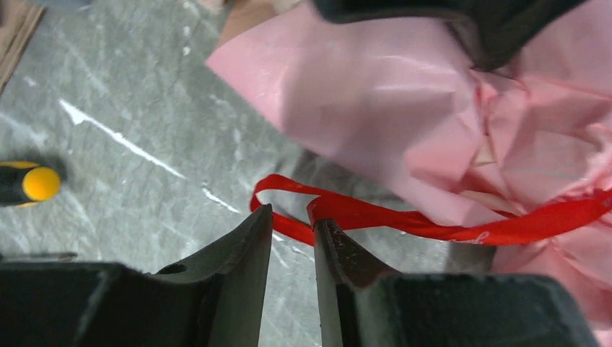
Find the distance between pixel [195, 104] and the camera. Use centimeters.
18.1
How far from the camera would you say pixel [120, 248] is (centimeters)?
21.5
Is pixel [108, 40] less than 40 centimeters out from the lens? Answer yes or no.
yes
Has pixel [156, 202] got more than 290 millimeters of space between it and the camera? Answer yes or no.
no
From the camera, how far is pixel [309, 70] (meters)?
0.111
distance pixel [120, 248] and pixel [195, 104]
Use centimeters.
11.7
